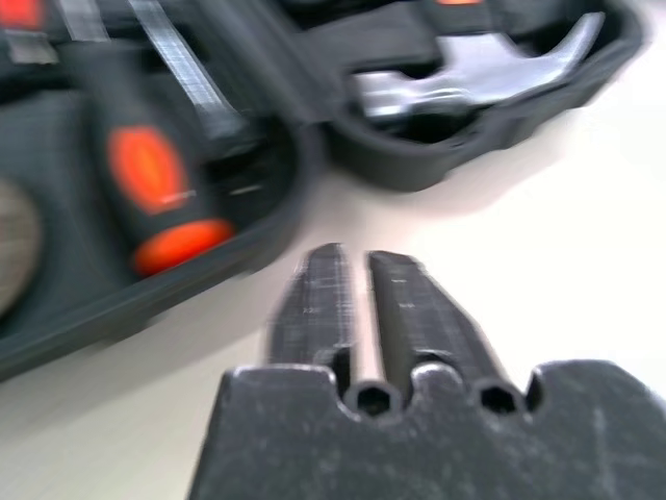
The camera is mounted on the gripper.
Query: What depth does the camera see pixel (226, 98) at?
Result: Roughly 14.4 cm.
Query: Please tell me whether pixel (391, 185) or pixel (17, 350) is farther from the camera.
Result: It would be pixel (391, 185).
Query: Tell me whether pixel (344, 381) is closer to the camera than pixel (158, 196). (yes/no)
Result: yes
